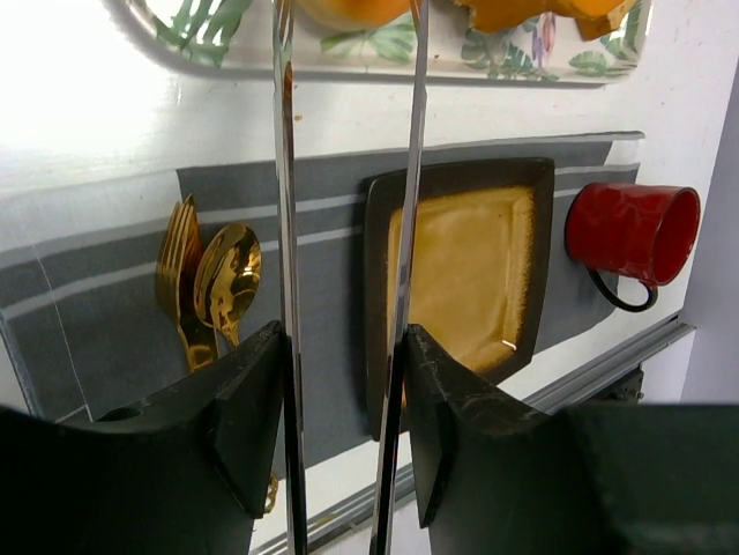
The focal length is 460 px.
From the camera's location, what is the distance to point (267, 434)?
0.409 feet

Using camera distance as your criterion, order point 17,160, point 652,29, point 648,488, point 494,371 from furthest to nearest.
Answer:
point 652,29, point 494,371, point 17,160, point 648,488

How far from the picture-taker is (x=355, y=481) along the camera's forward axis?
0.369 m

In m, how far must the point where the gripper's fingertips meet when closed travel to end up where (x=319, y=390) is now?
0.177

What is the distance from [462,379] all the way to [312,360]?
0.721ft

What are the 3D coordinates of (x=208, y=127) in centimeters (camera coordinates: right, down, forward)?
(-7.8, -7.9, 23.1)

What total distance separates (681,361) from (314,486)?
70.5 centimetres

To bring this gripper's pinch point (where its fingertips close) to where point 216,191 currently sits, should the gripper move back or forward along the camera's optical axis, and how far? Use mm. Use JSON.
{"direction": "forward", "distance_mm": 89}

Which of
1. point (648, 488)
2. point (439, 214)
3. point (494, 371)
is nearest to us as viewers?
point (648, 488)

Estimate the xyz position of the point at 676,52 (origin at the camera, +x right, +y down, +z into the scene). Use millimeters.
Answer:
(340, -247, 484)

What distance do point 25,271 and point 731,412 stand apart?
230mm

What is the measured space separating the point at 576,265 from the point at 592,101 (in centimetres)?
16.0

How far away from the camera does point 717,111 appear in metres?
0.582

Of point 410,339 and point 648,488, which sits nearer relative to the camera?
point 648,488

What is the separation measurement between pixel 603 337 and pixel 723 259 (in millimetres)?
283

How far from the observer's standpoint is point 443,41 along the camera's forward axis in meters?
0.298

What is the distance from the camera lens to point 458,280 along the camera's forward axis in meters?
0.363

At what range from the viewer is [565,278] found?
1.523 feet

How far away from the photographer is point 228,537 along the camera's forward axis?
0.296 ft

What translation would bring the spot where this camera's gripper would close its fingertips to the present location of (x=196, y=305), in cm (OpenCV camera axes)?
(-7.9, -0.4, 8.4)

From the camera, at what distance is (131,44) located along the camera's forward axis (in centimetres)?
20.2

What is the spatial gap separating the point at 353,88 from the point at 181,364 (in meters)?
0.189

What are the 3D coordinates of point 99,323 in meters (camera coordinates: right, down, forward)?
(-0.126, 0.020, 0.218)

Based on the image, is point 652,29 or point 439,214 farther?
point 652,29

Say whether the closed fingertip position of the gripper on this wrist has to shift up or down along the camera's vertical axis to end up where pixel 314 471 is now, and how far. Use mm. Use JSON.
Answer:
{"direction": "down", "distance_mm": 125}

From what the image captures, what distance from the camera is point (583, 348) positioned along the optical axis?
540mm
